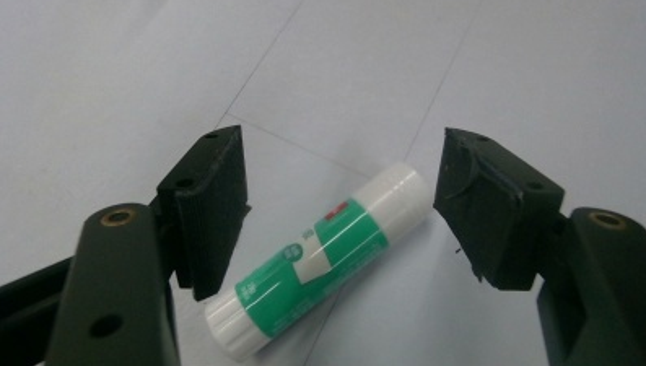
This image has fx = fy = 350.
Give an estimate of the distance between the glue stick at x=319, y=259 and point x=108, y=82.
They're about 16.3 cm apart.
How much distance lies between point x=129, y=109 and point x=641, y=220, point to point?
Around 24.8 cm.
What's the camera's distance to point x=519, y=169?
I'd estimate 8.5 cm.
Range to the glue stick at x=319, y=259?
I'd say 12.9 cm.
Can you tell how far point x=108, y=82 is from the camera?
About 19.8 cm from the camera.
